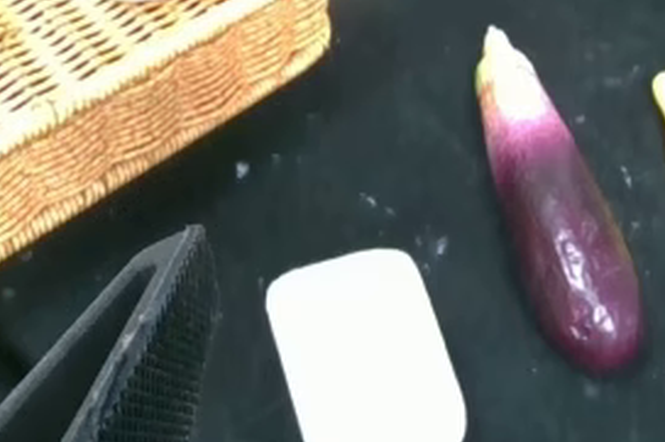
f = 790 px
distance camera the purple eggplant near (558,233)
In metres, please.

I'd say 0.317 m.

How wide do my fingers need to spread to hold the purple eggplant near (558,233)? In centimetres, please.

I'd say 4.2 cm.

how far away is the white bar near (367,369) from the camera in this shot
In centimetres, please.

I'd estimate 29.2 cm.

